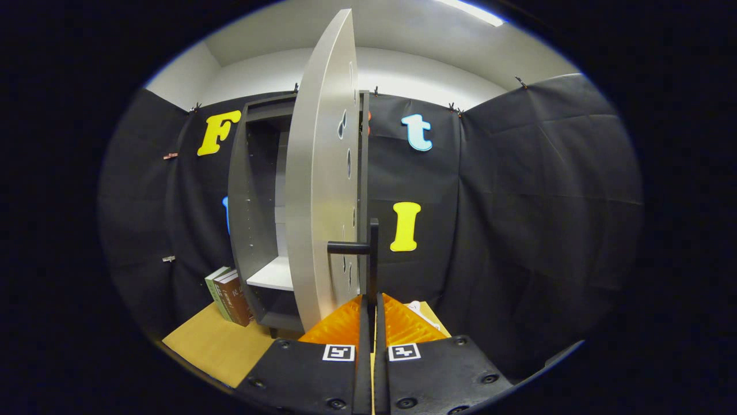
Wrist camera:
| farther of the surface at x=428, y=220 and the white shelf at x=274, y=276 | The surface at x=428, y=220. |
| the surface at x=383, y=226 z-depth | 999 millimetres. |
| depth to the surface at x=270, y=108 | 403 millimetres. |
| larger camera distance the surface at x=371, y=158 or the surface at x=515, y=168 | The surface at x=371, y=158. |
